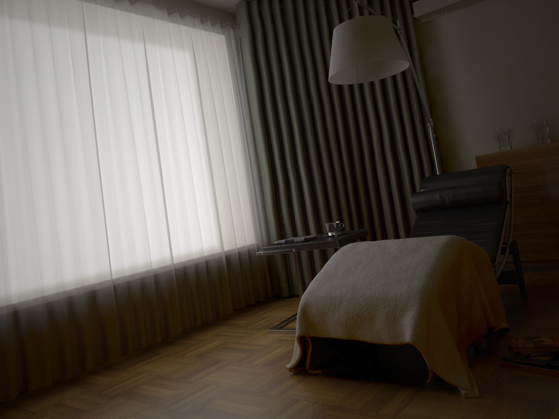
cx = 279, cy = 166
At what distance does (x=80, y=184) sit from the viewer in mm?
2802

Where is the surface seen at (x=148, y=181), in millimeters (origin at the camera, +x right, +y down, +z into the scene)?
(-858, 100, 3150)

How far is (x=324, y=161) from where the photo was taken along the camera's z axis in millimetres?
3982

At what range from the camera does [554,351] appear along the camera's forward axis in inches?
73.5

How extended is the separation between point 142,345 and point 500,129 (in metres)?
2.95

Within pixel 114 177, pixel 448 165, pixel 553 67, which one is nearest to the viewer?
pixel 114 177

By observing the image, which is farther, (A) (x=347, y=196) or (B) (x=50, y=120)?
(A) (x=347, y=196)

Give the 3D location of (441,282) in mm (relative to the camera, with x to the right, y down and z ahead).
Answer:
(645, 464, 1916)

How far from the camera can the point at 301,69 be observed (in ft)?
13.2

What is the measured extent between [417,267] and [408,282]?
11 cm

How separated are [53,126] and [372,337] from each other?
6.72ft

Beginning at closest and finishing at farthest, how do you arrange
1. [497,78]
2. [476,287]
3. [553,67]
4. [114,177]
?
1. [476,287]
2. [114,177]
3. [553,67]
4. [497,78]

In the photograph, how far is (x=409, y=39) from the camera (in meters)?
4.21

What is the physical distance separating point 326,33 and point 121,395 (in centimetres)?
307

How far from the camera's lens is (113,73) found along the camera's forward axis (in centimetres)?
309

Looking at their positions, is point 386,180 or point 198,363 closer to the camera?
point 198,363

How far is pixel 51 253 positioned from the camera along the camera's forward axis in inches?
102

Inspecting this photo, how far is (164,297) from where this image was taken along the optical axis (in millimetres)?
3077

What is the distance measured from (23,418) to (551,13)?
428cm

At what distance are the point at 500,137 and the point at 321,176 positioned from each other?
55.1 inches

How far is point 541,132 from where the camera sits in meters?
3.49

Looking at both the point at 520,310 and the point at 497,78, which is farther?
the point at 497,78

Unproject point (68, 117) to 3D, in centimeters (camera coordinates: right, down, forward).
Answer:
(-122, -28, 280)
